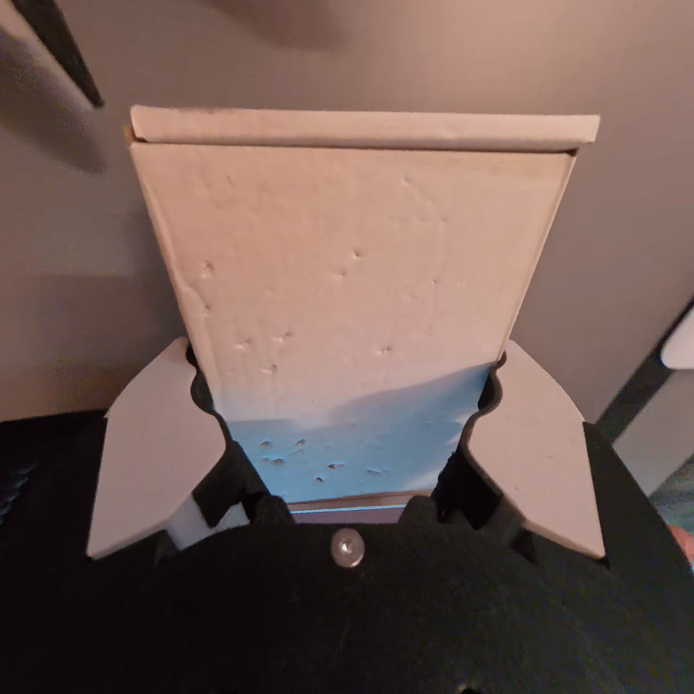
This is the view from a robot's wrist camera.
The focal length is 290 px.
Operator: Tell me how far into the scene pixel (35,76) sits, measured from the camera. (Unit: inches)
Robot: Pixel (35,76) sits about 4.3 in away.
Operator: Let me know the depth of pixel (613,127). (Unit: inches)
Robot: Estimated at 6.0 in.
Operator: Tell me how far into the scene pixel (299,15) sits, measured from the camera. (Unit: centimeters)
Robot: About 11.2 cm.
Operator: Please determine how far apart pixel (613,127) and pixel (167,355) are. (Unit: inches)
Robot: 9.4 in
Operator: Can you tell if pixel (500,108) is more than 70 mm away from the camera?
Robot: Yes
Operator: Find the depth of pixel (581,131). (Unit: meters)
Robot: It's roughly 0.067 m from the lens.
